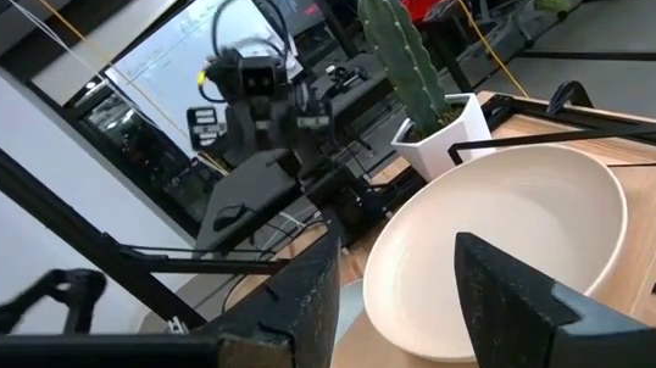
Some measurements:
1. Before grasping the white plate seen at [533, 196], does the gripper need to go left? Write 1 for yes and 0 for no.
0
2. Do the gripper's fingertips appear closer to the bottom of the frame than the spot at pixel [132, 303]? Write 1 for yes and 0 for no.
0
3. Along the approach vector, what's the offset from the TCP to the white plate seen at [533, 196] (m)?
0.18 m
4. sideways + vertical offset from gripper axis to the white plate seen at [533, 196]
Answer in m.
right: 0.12 m / down: 0.06 m
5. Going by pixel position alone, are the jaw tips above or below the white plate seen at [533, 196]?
below
